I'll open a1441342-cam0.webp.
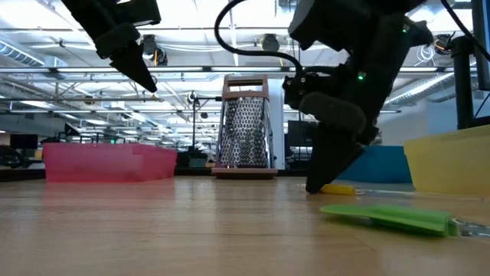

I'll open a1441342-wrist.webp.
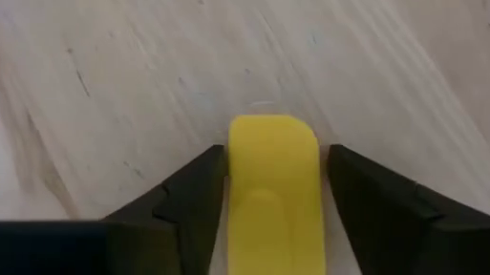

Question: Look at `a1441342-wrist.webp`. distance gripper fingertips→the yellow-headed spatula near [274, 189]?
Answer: ~0.6 inches

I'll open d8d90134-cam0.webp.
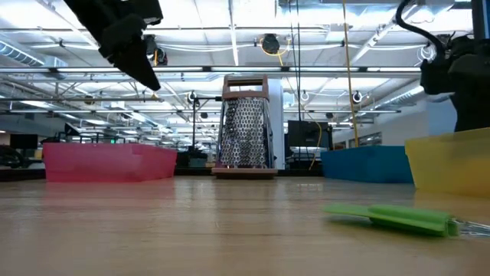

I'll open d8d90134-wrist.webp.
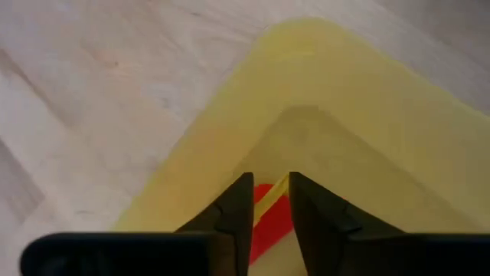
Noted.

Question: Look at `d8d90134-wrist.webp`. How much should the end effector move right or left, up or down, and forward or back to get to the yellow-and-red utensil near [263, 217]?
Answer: left: 0.1 inches; down: 1.2 inches; forward: 0.5 inches

